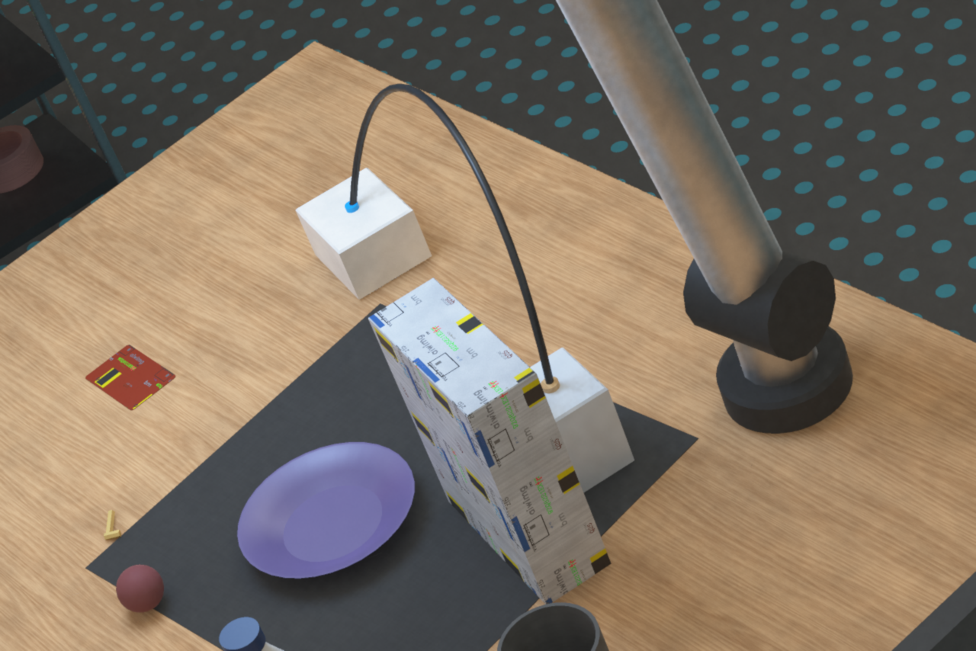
Q: Given 10 feet, is the card at (130, 377) nearer the camera than that?
a) No b) Yes
A: b) Yes
Q: Along the viewing direction, how far away is the spot at (618, 152)?
a) 46.0 feet b) 23.1 feet c) 11.6 feet
A: c) 11.6 feet
Q: In three-dimensional space, how far apart are the hex key at (110, 527) and the plate at (325, 510)?
a) 1.3 feet b) 0.4 feet c) 0.7 feet d) 0.2 feet
A: c) 0.7 feet
Q: Calculate the distance from the spot at (700, 184) to the ball at (139, 588).
a) 1.1 feet b) 0.6 feet c) 1.9 feet d) 0.4 feet
A: c) 1.9 feet
Q: Answer this for the image: the hex key at (110, 527) closer to the camera than the spot at (662, 114)?
a) No b) Yes
A: a) No
Q: camera to the ball at (139, 588) distance pls
a) 22.2 feet b) 12.5 feet c) 39.5 feet d) 7.0 feet
A: d) 7.0 feet
